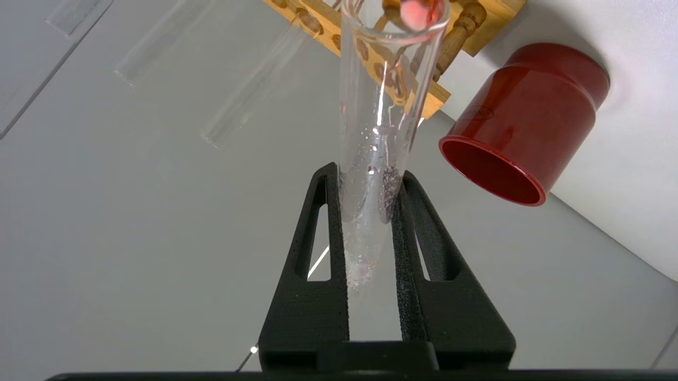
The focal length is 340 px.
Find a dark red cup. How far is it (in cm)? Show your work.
Position in the image: (509, 144)
Opposite edges: (482, 88), (577, 149)
Span in pixels = √((577 − 482)² + (149 − 88)²) = 113 px
Real span ≈ 7.3 cm
Distance from the camera = focal length × real span ÷ span in pixels = 340 × 7.3 ÷ 113 = 22.0 cm
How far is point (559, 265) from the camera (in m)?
0.432
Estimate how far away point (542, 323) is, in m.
0.431
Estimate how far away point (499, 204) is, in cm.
43.2
